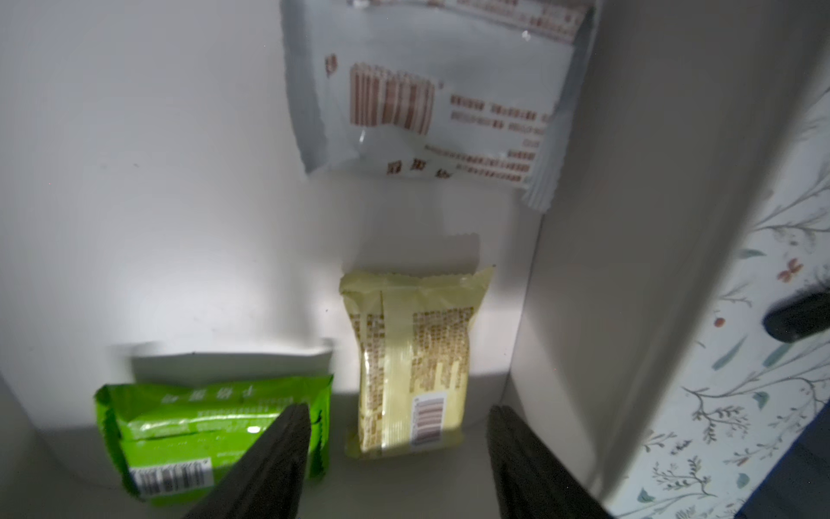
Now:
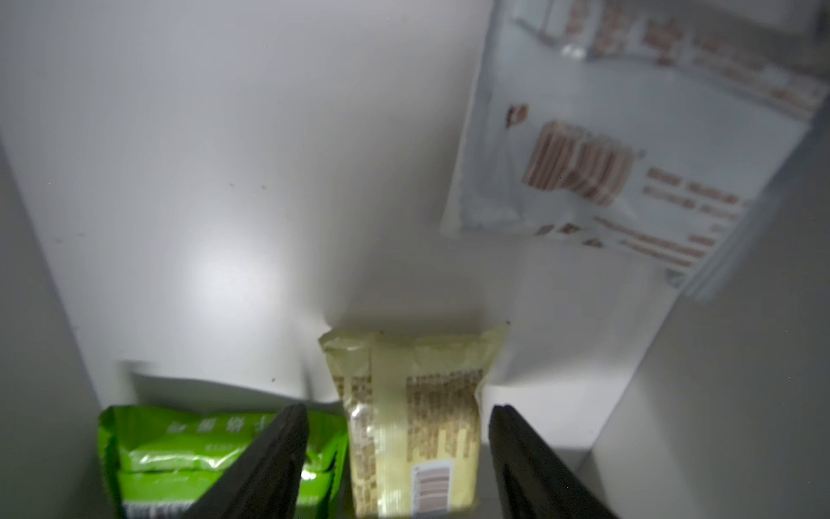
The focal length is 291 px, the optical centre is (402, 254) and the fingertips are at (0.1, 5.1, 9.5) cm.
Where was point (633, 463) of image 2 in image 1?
[537, 382]
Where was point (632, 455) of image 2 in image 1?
[535, 374]
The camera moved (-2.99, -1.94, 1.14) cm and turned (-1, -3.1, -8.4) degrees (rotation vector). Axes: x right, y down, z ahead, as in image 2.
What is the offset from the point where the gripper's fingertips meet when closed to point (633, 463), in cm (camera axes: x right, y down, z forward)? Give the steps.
In image 1: (537, 382)
Lens distortion: small
With the camera's turn undone = (537, 382) rotated by (1, 3.1, 8.4) degrees = (535, 399)
Parallax in x = 535 − 633 = -98 px
Pixels from centre = 535 − 402 = 133 px
Depth = (focal length × move right − pixels from centre × move ahead) ÷ parallax = (291 × (-2.99) − 133 × 1.14) ÷ (-98) = (-870.09 − 151.62) ÷ (-98) = -1021.71 ÷ (-98) = 10.4 cm
Right of the camera ≈ 8.3 cm
Down from the camera ≈ 7.0 cm
Offset = (right, down, depth) − fingertips = (8.3, 7.0, 10.4) − (0.1, 5.1, 9.5) = (8.2, 1.9, 0.9) cm
Between the fingers? no
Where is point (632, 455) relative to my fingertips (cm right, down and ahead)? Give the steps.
In image 1: (535, 374)
Lens distortion: small
With the camera's turn undone = (535, 374) rotated by (1, 3.1, 8.4) degrees = (534, 391)
Parallax in x = 534 − 632 = -98 px
Pixels from centre = 534 − 402 = 132 px
Depth = (focal length × move right − pixels from centre × move ahead) ÷ parallax = (291 × (-2.99) − 132 × 1.14) ÷ (-98) = (-870.09 − 150.48) ÷ (-98) = -1020.57 ÷ (-98) = 10.4 cm
Right of the camera ≈ 8.3 cm
Down from the camera ≈ 6.7 cm
Offset = (right, down, depth) − fingertips = (8.3, 6.7, 10.4) − (0.1, 5.1, 9.5) = (8.2, 1.6, 0.9) cm
Between the fingers? no
